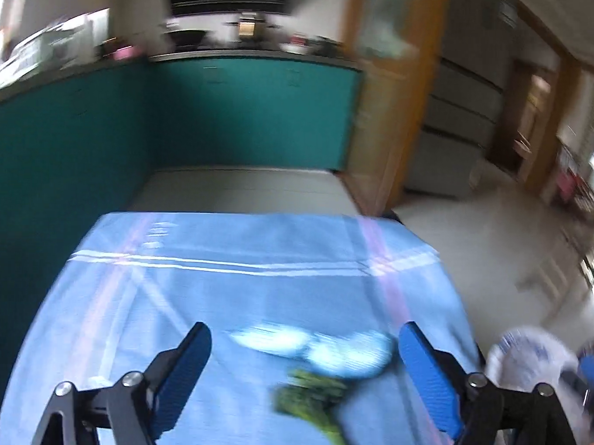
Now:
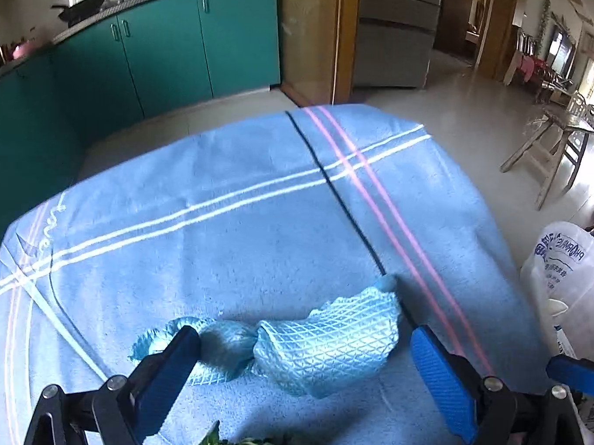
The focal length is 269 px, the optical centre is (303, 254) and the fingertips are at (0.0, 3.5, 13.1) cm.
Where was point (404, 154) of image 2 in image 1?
[418, 269]
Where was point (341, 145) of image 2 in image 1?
[378, 252]
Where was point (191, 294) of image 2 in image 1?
[271, 315]
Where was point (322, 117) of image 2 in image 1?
[370, 227]
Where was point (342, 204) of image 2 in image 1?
[369, 290]
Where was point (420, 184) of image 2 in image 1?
[422, 289]
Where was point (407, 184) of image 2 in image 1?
[414, 287]
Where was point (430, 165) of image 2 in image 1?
[433, 279]
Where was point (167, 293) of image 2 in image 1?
[255, 310]
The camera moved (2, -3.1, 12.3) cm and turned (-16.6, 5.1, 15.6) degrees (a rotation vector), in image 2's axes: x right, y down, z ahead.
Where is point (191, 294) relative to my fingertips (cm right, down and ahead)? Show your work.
Same point in image 1: (271, 315)
Lens distortion: too large to triangulate
Depth by eye ≈ 15.7 cm
Right of the camera ≈ -7.1 cm
Down from the camera ≈ 2.5 cm
Offset = (right, down, depth) - fingertips = (-7.1, 2.5, 15.7) - (0.0, 3.5, 13.1) = (-7.1, -1.0, 2.6) cm
Between the fingers? no
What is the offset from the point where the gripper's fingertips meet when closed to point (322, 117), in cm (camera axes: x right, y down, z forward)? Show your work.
Same point in image 1: (370, 227)
Lens distortion: too large to triangulate
Depth by eye ≈ 25.1 cm
Right of the camera ≈ 1.9 cm
Down from the camera ≈ -14.2 cm
Offset = (right, down, depth) - fingertips = (1.9, -14.2, 25.1) - (0.0, 3.5, 13.1) = (1.9, -17.7, 12.0) cm
Between the fingers? no
